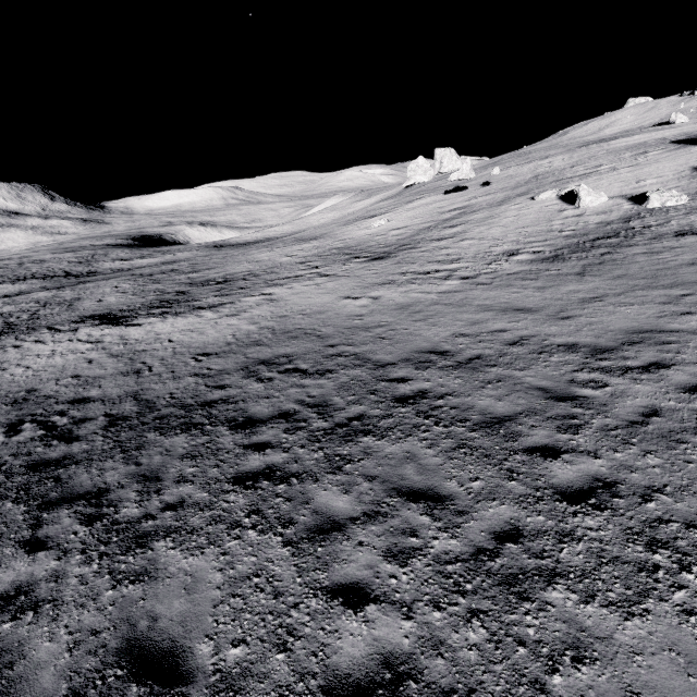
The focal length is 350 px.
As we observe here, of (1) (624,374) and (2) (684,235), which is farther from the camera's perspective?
(2) (684,235)

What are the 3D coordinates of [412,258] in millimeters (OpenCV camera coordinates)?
(4470, -6304, 24453)

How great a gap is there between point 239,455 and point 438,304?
35.0 feet

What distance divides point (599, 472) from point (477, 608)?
3.11 m

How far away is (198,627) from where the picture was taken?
14.6ft

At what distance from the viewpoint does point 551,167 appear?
1547 inches

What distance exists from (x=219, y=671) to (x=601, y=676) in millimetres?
4013

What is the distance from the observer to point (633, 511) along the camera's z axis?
4.90m

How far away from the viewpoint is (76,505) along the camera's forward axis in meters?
7.04

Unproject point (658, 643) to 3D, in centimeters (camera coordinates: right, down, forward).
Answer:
(316, 300, 355)

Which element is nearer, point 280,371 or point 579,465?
point 579,465

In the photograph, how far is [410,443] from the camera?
7.14m

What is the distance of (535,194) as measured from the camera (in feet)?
99.8

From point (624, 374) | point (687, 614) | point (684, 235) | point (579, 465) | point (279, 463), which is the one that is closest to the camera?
point (687, 614)

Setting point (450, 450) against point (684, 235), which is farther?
point (684, 235)

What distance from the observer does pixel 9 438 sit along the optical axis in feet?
33.6

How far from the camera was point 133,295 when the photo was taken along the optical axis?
105 feet

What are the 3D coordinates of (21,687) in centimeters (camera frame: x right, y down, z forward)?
(-388, 403, 414)

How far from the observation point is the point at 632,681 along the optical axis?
3.33 metres

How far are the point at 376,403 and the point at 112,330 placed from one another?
19442 mm

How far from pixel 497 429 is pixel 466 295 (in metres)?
9.60

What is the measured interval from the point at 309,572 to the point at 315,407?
4535 millimetres

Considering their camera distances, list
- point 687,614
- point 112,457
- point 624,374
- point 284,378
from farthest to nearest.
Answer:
1. point 284,378
2. point 112,457
3. point 624,374
4. point 687,614
